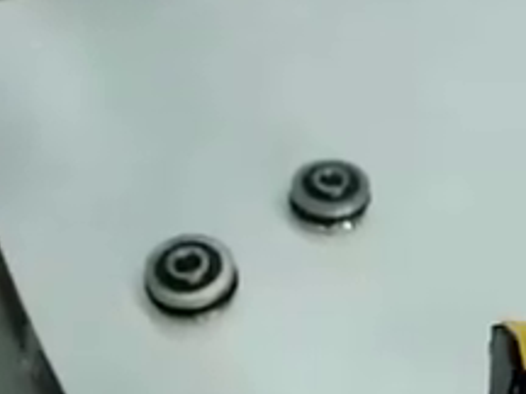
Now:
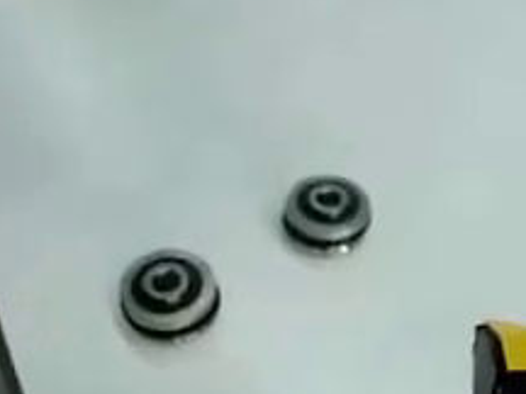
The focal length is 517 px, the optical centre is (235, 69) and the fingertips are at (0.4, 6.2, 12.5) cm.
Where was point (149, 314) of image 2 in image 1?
[173, 294]
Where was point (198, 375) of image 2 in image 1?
[221, 352]
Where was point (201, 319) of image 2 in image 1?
[221, 297]
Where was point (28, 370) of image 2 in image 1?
[60, 357]
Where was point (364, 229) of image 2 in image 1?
[365, 206]
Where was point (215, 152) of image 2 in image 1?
[218, 144]
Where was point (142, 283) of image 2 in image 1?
[165, 265]
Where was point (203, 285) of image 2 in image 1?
[222, 266]
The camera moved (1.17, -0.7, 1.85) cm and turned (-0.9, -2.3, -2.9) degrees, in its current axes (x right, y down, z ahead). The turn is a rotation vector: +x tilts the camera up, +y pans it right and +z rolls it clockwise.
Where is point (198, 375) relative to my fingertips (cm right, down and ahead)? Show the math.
Match in image 1: (221, 352)
Lens distortion: too large to triangulate
Depth: about 18.6 cm
Right of the camera: about -1.5 cm
Down from the camera: about 12.6 cm
Offset = (right, down, depth) - fingertips = (-1.5, 12.6, 18.6) - (0.4, 6.2, 12.5) = (-1.9, 6.4, 6.1) cm
Would closing now pinch that exact spot? no
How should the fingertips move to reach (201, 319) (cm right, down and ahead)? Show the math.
Match in image 1: (221, 297)
Lens distortion: too large to triangulate
Depth: about 19.8 cm
Right of the camera: about -1.4 cm
Down from the camera: about 10.5 cm
Offset = (right, down, depth) - fingertips = (-1.4, 10.5, 19.8) - (0.4, 6.2, 12.5) = (-1.8, 4.3, 7.3) cm
Would closing now pinch that exact spot? no
